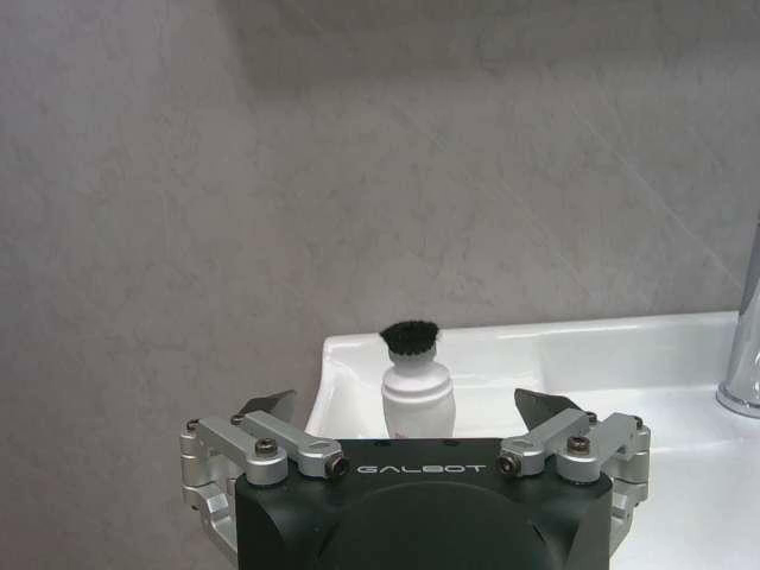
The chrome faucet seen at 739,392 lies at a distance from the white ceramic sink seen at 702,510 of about 4.5 inches.
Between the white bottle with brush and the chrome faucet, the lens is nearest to the white bottle with brush.
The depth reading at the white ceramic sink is 14.5 inches.
